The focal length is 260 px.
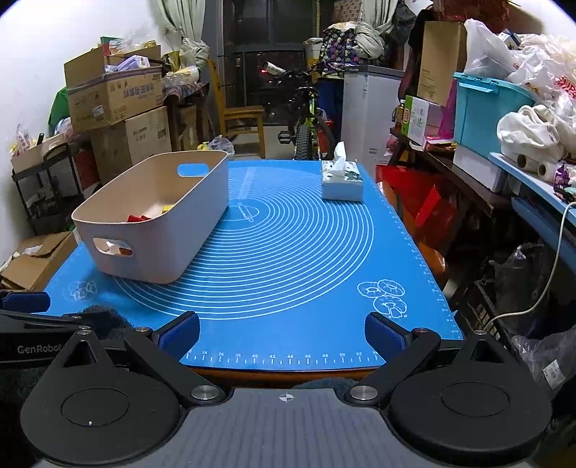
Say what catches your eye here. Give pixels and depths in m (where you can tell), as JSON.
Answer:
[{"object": "bicycle", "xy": [306, 126], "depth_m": 1.119}, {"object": "chair", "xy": [241, 122]}]

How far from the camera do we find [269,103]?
10.036 ft

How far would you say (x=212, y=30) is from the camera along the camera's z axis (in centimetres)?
176.0

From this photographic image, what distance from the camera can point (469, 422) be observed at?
0.128 feet

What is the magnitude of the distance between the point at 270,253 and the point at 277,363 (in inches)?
7.84

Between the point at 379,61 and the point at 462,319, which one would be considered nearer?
the point at 462,319

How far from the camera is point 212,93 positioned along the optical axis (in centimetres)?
188.9

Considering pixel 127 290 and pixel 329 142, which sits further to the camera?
pixel 329 142

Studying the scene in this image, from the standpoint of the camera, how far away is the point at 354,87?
5.248 ft

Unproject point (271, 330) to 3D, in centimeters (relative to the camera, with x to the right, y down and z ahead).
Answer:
(-1.6, 9.3, 31.8)

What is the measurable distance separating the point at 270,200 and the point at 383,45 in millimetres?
2006

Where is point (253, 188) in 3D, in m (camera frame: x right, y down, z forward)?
(-0.078, -0.162, 0.646)

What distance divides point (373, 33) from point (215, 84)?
1337 millimetres

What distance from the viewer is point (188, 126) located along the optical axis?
1.67 m

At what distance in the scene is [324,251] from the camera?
17.38 inches

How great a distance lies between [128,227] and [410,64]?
1.50m

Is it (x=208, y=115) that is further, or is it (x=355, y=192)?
(x=208, y=115)

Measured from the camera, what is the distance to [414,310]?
1.107 feet
